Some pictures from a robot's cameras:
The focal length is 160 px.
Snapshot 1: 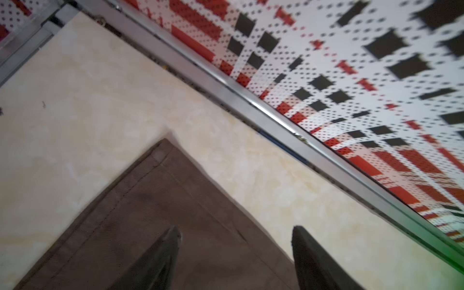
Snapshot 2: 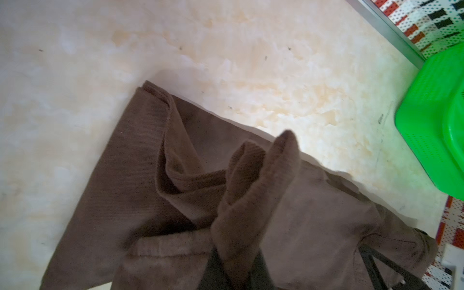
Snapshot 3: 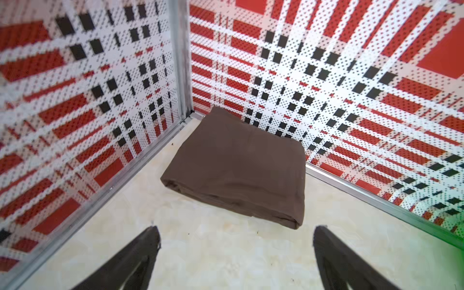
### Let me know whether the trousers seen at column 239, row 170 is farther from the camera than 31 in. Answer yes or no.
No

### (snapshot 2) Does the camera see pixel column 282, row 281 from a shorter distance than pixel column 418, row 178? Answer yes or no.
Yes

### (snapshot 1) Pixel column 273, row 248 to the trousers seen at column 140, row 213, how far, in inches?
6.8

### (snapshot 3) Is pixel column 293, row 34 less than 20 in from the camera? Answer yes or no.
Yes

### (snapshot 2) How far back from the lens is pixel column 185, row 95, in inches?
8.9

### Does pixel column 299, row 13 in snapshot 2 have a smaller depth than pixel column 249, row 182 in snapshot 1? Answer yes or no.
No

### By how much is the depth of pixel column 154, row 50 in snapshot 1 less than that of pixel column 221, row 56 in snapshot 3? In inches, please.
8.4

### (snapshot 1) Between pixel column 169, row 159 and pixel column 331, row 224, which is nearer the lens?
pixel column 169, row 159

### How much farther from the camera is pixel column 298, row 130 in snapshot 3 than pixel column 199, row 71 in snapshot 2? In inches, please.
10.4

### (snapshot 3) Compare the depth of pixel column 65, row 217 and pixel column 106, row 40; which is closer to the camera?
pixel column 106, row 40

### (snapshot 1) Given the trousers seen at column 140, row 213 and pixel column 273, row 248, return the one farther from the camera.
pixel column 273, row 248

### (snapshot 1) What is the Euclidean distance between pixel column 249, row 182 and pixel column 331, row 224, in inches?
5.9

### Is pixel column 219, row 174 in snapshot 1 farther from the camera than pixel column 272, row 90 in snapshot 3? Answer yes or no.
No

